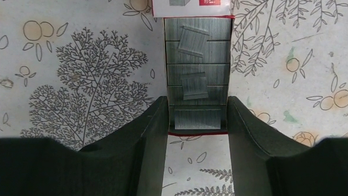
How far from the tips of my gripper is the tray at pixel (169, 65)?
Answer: around 0.031m
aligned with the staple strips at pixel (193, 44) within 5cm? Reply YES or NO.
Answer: YES
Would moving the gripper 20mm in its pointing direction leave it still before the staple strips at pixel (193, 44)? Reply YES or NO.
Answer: NO
